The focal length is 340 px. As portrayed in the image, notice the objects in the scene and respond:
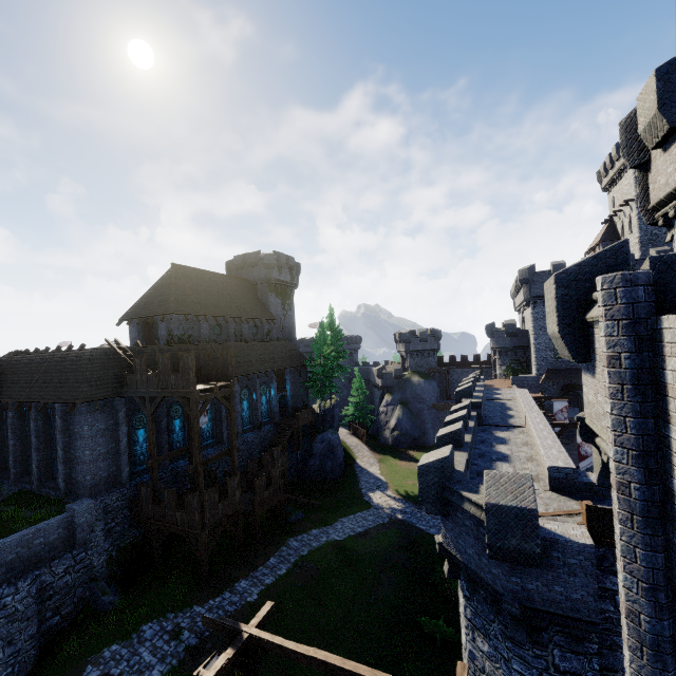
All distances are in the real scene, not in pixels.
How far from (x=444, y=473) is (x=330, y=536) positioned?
60.0 ft

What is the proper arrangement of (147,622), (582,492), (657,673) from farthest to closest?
(147,622)
(582,492)
(657,673)

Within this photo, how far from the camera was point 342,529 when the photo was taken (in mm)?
28078

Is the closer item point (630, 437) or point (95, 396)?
point (630, 437)

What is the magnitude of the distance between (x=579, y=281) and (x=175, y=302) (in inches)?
1217

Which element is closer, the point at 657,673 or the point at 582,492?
the point at 657,673

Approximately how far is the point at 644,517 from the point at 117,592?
25.2 metres

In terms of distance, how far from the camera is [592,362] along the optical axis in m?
6.50

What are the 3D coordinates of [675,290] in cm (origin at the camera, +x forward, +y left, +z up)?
(500, -499, 70)

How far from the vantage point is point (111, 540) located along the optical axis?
20203mm

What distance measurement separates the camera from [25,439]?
23328 mm

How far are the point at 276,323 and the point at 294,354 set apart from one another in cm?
489

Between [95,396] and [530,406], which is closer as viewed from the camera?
[95,396]

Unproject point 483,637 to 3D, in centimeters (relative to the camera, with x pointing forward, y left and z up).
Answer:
(1189, -511, -1053)

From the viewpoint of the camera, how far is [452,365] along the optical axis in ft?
193

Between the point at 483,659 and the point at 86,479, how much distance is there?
73.0 feet

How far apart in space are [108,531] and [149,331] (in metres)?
17.5

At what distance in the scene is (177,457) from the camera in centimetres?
2614

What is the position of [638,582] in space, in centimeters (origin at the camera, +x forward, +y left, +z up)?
(508, -451, -367)

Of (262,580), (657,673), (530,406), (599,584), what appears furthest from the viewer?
(530,406)

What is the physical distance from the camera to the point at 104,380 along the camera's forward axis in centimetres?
2169

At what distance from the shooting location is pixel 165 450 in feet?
81.0

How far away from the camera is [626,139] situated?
12.0m
